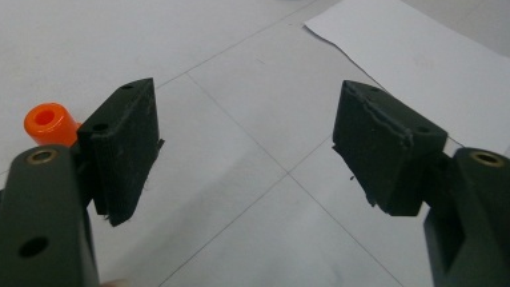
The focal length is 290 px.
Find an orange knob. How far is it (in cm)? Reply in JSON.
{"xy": [49, 124], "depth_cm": 12.0}
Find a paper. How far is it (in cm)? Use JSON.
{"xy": [446, 76], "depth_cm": 20.1}
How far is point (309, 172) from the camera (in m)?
0.154
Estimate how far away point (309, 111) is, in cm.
17.7
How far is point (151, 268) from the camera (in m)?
0.123
